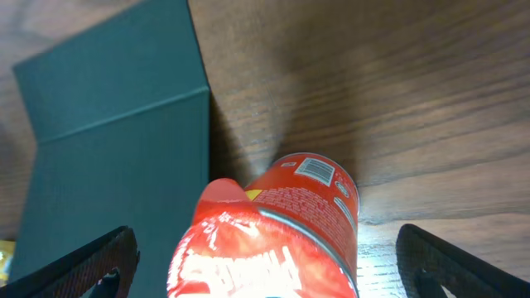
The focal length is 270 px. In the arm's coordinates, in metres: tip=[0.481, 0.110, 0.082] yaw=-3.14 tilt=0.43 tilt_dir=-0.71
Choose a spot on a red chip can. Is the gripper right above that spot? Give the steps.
Red chip can: at (267, 247)
Where the gripper would land: (262, 246)
Offset right in the picture ≈ 0.004 m
Offset up in the picture ≈ 0.003 m
Picture right, in the arm's axes = (cos(yaw), sin(yaw)) = (cos(-3.14), sin(-3.14)) = (-1.000, -0.002)
Picture up, in the arm's axes = (-sin(yaw), cos(yaw)) = (0.002, -1.000)
Move = offset right * picture right + offset up * picture up = 0.004 * (-1.000, -0.002) + 0.003 * (0.002, -1.000) = (-0.004, -0.003) m
New position = tip + move = (0.481, 0.110) + (-0.004, -0.003) = (0.477, 0.107) m
Length of the move = sqrt((-0.004)^2 + (-0.003)^2) = 0.005 m
Lined up (within 0.02 m)? 0.005 < 0.02, so yes
